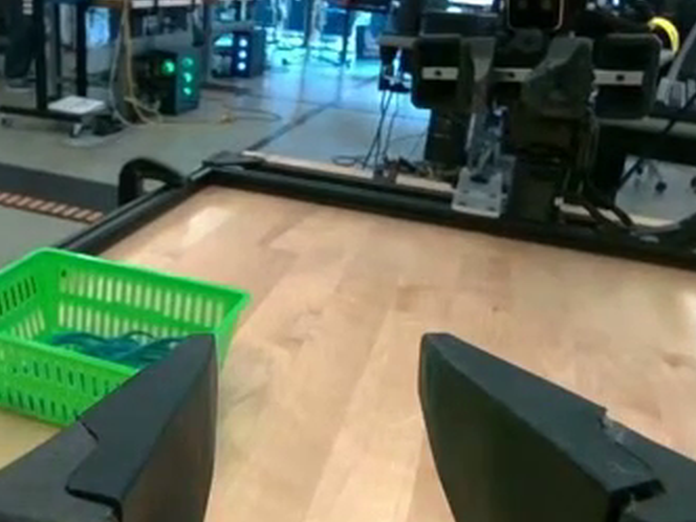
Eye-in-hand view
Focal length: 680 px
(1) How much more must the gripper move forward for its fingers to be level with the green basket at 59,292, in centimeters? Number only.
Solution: 32.2
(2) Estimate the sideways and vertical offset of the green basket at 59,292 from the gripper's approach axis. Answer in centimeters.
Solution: 14.5 to the left; 12.1 down
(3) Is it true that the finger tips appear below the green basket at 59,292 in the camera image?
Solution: yes
